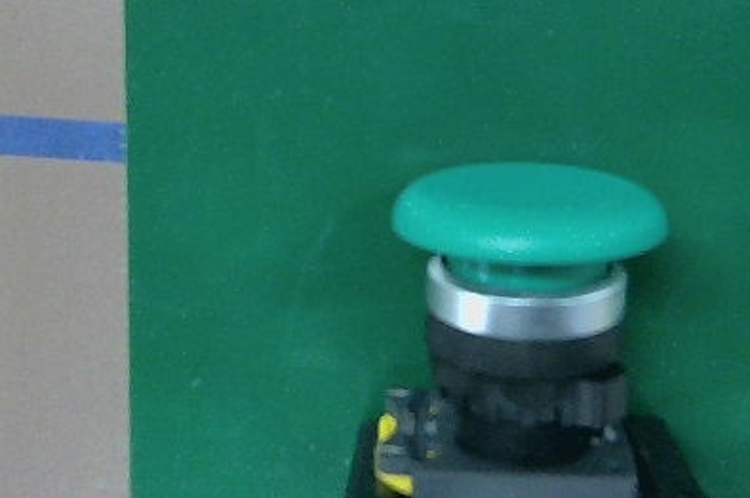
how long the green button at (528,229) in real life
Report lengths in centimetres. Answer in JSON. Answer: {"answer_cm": 3.9}
